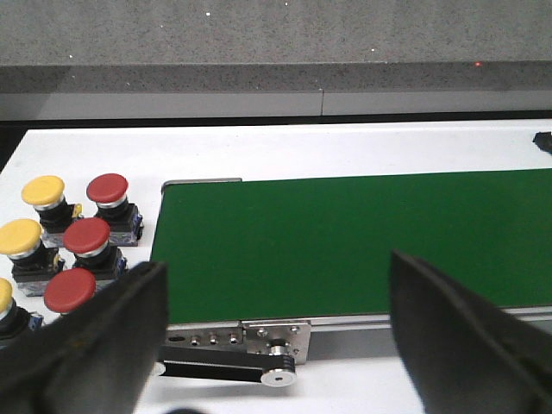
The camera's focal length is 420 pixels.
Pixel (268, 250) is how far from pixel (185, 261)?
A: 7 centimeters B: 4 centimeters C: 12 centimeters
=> A
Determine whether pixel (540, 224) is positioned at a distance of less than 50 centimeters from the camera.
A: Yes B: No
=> A
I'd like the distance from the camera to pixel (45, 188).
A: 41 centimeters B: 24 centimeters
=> A
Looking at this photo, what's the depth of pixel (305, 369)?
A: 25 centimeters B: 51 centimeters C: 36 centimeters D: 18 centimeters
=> C
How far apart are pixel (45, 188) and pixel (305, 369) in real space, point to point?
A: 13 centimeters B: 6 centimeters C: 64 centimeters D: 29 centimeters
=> D
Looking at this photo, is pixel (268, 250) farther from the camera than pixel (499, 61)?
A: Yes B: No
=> B
